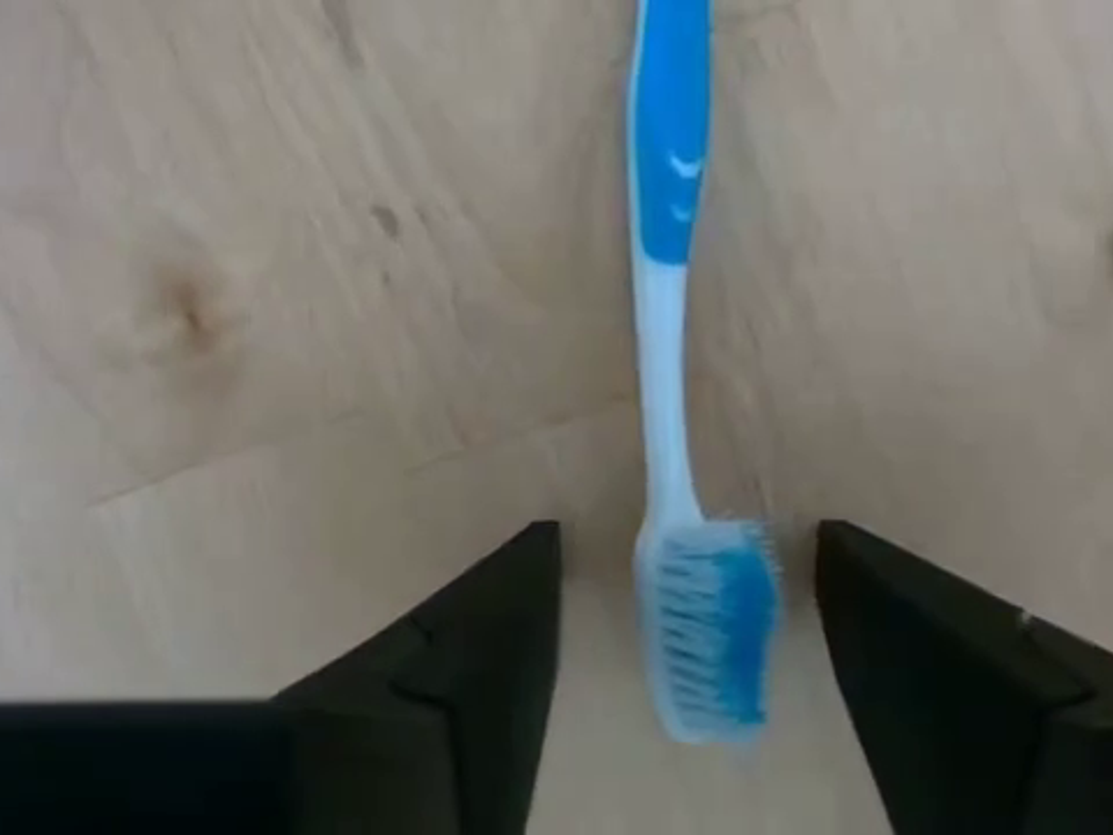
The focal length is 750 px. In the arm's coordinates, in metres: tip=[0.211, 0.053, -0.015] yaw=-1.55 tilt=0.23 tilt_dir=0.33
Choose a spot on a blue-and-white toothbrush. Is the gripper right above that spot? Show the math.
Blue-and-white toothbrush: at (668, 349)
Where the gripper would land: (688, 547)
Gap right in the picture ≈ -0.003 m
Gap up in the picture ≈ 0.029 m
Picture right, in the arm's axes = (cos(yaw), sin(yaw)) = (cos(-1.55), sin(-1.55)) = (0.021, -1.000)
Picture up, in the arm's axes = (-sin(yaw), cos(yaw)) = (1.000, 0.021)
Move = gap right × picture right + gap up × picture up = -0.003 × (0.021, -1.000) + 0.029 × (1.000, 0.021) = (0.029, 0.004) m
New position = tip + move = (0.211, 0.053) + (0.029, 0.004) = (0.240, 0.057) m
Distance to move = √(0.029² + 0.004²) = 0.029 m
Lined up (within 0.02 m)? 0.029 ≥ 0.02, so no
